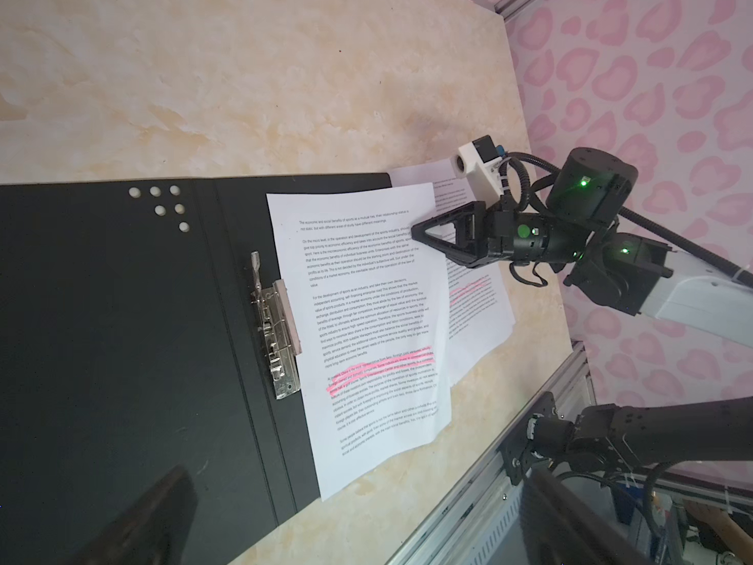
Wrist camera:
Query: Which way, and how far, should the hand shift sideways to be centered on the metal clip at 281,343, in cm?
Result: 7 left
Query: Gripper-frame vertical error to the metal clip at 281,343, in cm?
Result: 11 down
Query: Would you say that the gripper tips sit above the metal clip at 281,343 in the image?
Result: no
